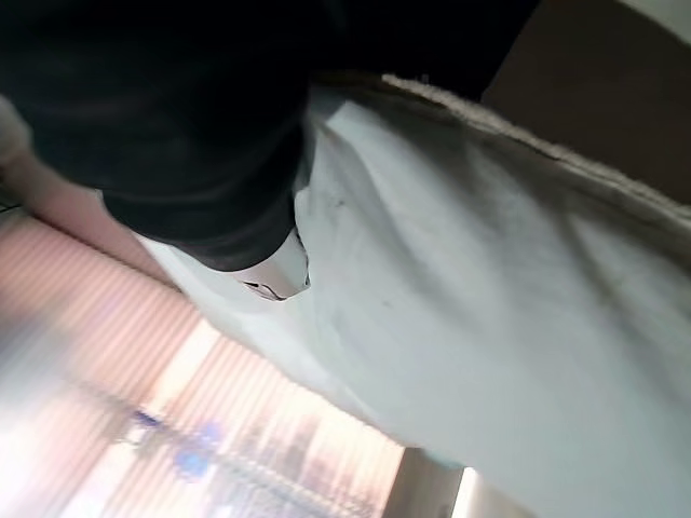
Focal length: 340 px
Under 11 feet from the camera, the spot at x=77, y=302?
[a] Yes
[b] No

a

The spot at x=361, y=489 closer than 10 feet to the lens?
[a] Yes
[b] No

a

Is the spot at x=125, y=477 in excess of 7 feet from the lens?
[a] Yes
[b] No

b

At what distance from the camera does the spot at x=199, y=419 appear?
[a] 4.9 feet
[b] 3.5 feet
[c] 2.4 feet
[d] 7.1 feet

a

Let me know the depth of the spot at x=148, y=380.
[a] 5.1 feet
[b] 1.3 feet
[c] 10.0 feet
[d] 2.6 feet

a

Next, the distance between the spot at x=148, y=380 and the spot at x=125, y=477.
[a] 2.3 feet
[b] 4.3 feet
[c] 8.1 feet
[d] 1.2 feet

d

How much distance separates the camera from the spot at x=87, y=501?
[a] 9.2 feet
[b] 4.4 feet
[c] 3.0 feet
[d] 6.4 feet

b

